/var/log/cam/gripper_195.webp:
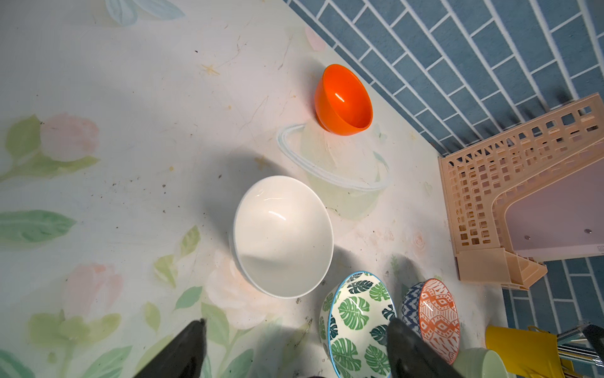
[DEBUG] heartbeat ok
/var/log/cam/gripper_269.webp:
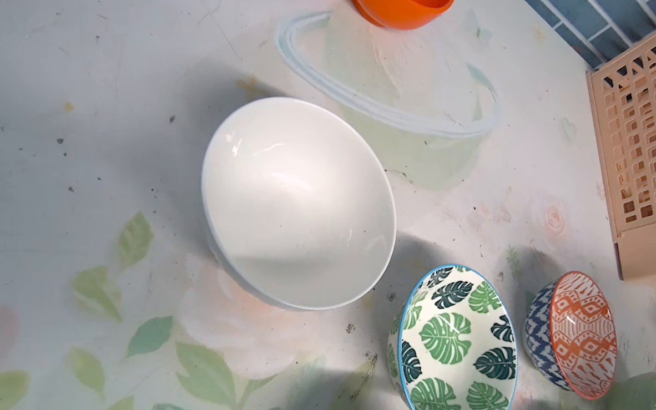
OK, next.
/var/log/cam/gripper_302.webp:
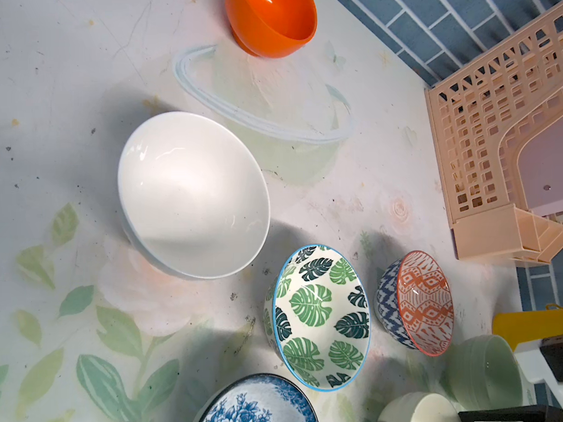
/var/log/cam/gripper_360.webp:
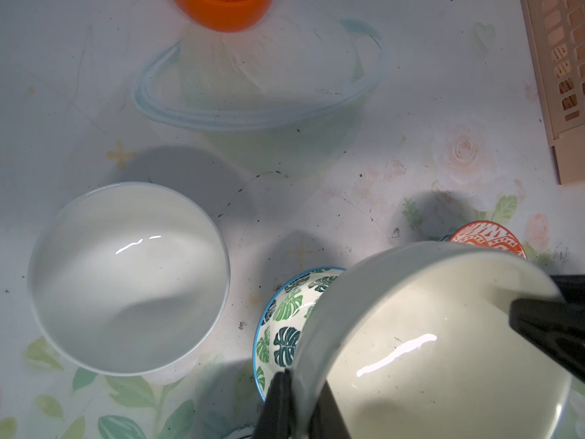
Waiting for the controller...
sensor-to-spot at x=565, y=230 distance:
34 cm
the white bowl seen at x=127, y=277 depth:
21 cm
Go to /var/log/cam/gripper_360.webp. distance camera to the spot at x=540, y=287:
10 cm
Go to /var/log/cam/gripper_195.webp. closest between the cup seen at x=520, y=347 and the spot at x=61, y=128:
The spot at x=61, y=128
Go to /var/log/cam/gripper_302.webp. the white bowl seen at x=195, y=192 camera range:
27 cm
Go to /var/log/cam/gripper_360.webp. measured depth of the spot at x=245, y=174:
25 cm
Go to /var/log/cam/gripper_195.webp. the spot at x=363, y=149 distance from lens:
43 cm
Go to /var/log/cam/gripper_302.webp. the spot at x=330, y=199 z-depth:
41 cm
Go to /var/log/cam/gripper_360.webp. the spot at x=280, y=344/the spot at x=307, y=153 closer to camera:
The spot at x=280, y=344
